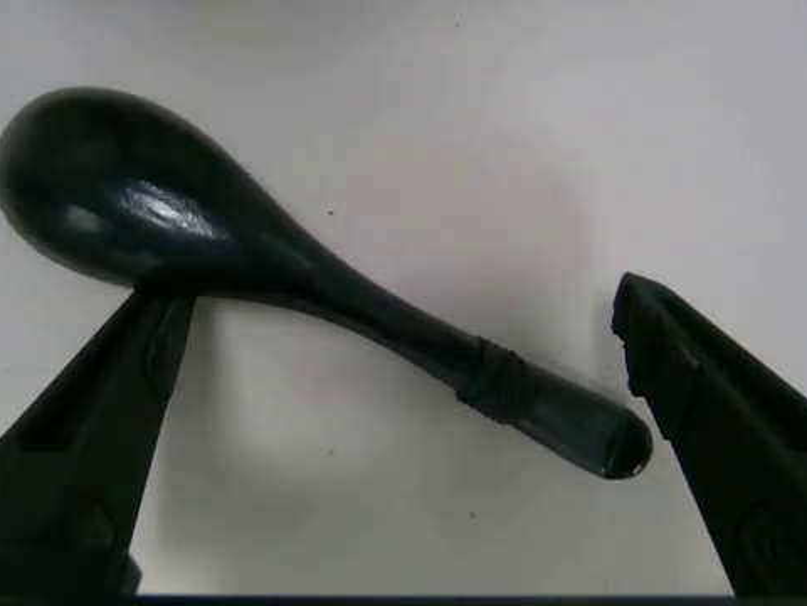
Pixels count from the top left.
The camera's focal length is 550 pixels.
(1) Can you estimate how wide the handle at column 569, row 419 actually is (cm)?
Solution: 1.3 centimeters
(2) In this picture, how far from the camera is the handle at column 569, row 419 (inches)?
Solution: 4.1 inches
